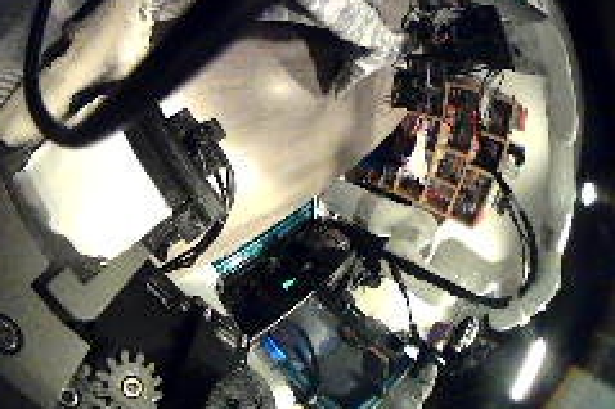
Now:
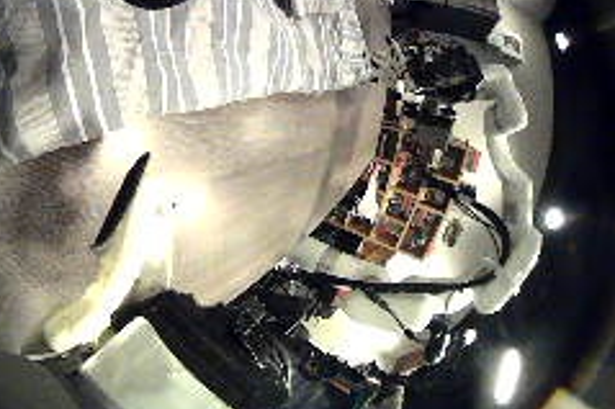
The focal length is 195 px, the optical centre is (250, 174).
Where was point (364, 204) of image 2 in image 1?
[412, 163]
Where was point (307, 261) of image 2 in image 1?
[347, 210]
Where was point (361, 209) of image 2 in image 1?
[409, 168]
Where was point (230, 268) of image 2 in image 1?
[255, 193]
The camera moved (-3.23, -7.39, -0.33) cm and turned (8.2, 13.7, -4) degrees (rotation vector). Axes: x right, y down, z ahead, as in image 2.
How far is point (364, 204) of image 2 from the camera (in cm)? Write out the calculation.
Same point in image 1: (412, 163)
Lens distortion: too large to triangulate
Depth ≈ 154.8 cm
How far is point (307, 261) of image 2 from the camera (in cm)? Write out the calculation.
Same point in image 1: (347, 210)
Lens distortion: too large to triangulate
Depth ≈ 49.5 cm
